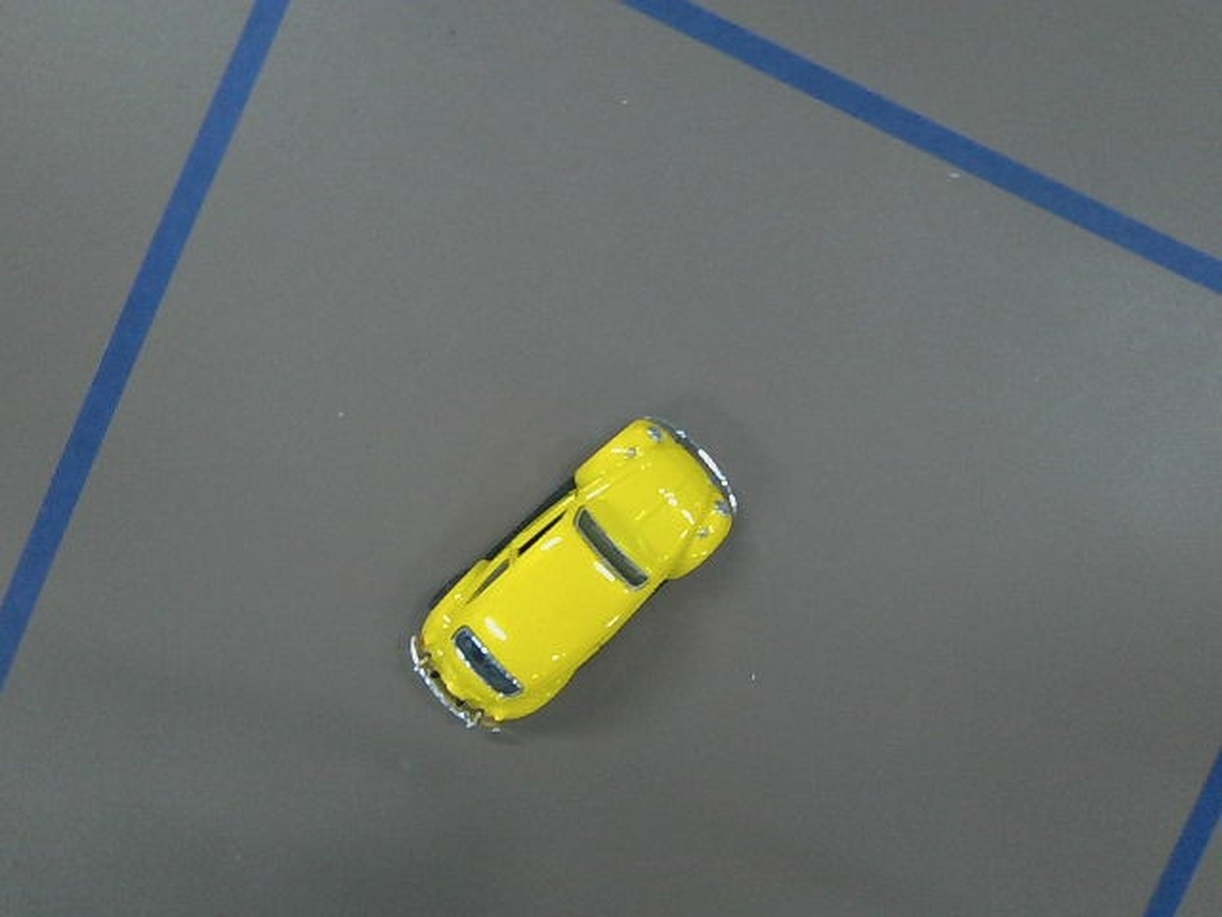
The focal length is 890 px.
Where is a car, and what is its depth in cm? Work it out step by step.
Pixel: (646, 507)
Endpoints: (524, 523), (620, 629)
Size in the image = sqrt((620 - 524)^2 + (629 - 523)^2) = 143 px
Real size: about 4.5 cm
Distance = focal length * real size / size in the image = 890 * 4.5 / 143 = 28.0 cm
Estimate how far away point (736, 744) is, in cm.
30.2
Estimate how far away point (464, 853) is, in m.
0.302
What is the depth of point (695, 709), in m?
0.301
